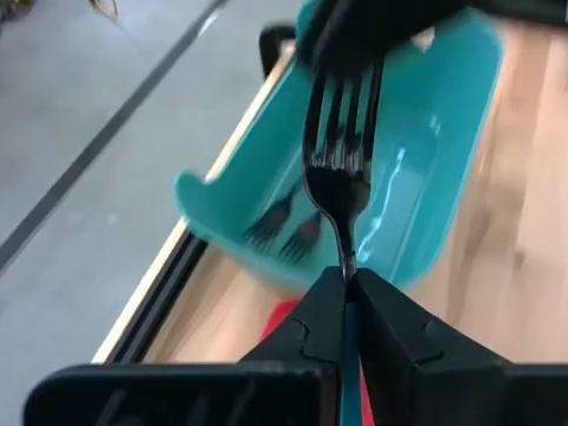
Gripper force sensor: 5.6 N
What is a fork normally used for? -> Eating food
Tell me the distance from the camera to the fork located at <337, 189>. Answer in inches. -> 4
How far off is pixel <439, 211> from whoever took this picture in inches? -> 11
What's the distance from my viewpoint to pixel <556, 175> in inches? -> 14
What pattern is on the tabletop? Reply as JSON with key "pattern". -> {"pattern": "wood grain"}
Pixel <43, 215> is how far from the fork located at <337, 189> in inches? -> 65
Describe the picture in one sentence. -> A black gripper holds a fork upright above a wooden surface, with a teal tray containing more forks behind it.
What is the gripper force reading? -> 5.6 N
